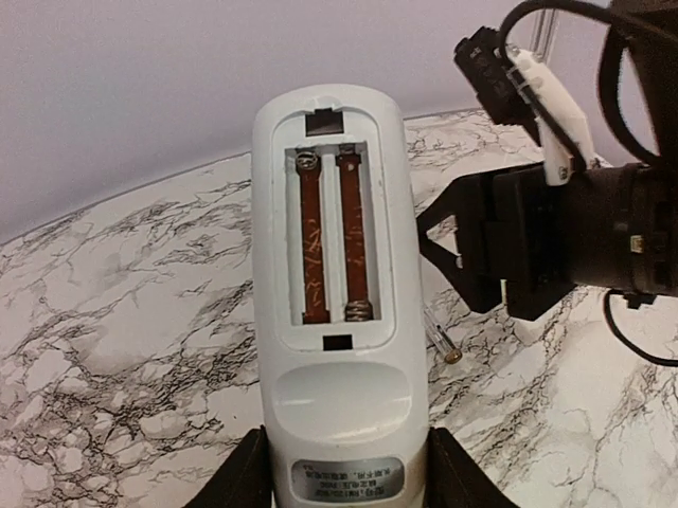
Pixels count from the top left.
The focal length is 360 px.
> For this image, determine the depth of point (599, 225).
12 cm
> I need to know: is point (134, 350) nearer the camera than point (219, 189) is? Yes or no?
Yes
> Report the depth value at point (124, 461).
20 cm
> Say the depth of point (571, 388).
24 cm
> distance from camera to point (340, 494)?
7 cm
